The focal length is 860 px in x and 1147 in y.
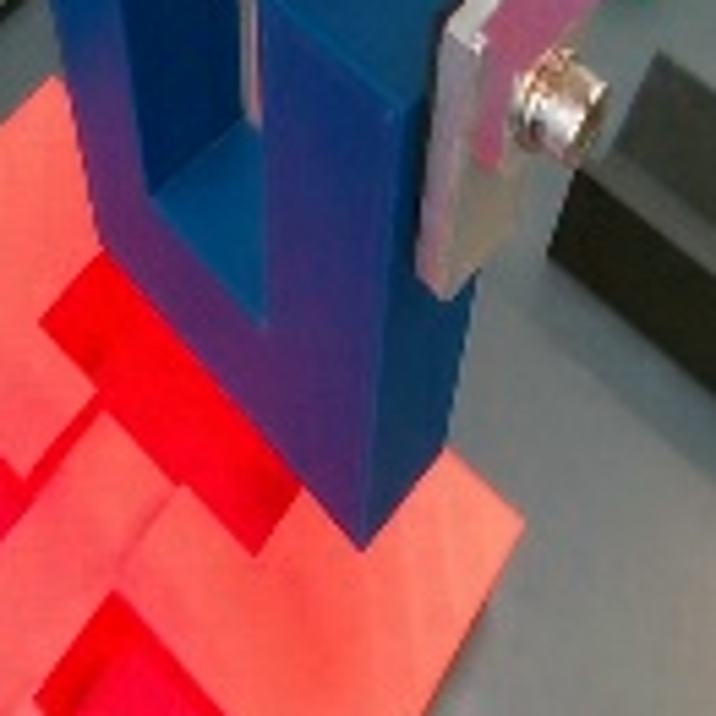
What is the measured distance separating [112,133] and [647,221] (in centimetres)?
22.7

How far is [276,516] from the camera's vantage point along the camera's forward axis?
0.285 metres

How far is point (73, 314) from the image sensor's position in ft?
1.052

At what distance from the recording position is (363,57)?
126mm

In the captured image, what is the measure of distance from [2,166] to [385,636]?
0.198m

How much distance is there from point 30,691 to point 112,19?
0.540 feet

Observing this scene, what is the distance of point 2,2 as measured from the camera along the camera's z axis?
421 mm

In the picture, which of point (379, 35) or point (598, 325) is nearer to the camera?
point (379, 35)

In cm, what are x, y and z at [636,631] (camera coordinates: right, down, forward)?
(10.6, 7.8, 33.0)

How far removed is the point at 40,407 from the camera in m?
0.288

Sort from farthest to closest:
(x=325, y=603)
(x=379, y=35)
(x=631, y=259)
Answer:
(x=631, y=259), (x=325, y=603), (x=379, y=35)

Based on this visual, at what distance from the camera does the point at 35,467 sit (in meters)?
0.281

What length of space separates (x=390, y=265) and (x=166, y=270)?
3.52 inches

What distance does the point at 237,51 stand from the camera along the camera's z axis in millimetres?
205

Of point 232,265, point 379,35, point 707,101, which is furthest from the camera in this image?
point 707,101

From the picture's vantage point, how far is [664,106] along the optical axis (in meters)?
0.403

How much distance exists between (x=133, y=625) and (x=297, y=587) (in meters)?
0.069

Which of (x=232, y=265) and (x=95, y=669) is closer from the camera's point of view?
(x=232, y=265)

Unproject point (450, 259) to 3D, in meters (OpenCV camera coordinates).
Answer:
(0.015, -0.012, 0.140)

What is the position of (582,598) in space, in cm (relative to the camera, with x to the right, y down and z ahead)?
(8.6, 6.9, 33.4)

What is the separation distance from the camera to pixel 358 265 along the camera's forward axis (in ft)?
0.486

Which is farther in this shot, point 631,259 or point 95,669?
point 631,259

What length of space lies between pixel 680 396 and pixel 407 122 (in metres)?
0.283
